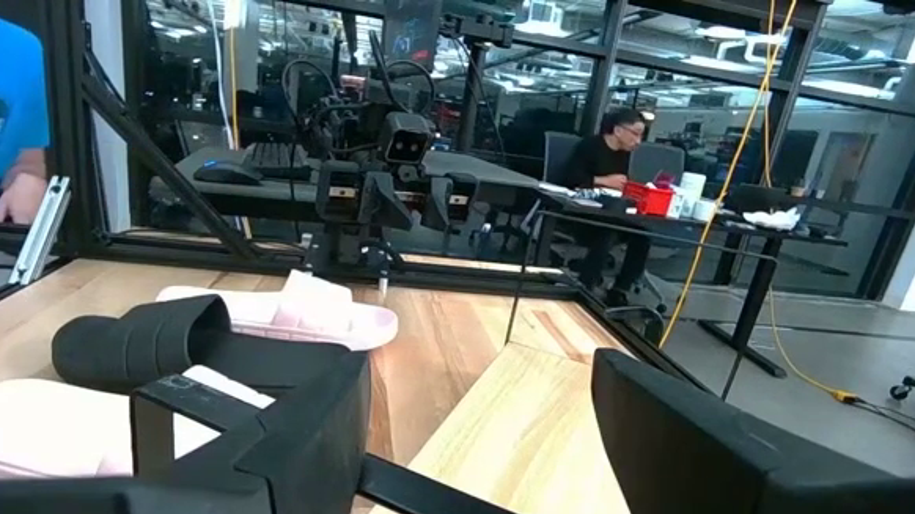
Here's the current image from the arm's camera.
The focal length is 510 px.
If I'm looking into the lens and want the pink slide at pixel [310, 313] moved next to the black slide at pixel [121, 352], do I move it to my right or left?
Right
Was the camera aimed too far right to have the black slide at pixel [121, 352] centred?
Yes
Within the frame, could more equal-width items be lined up side by side to the right of the pink slide at pixel [310, 313] than to its left?
Yes
